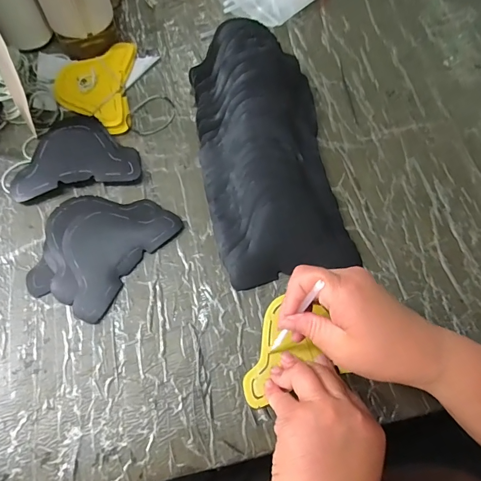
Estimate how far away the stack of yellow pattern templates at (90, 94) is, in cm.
46.1
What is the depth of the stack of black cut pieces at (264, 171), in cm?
42.0
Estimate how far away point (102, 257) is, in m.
0.378
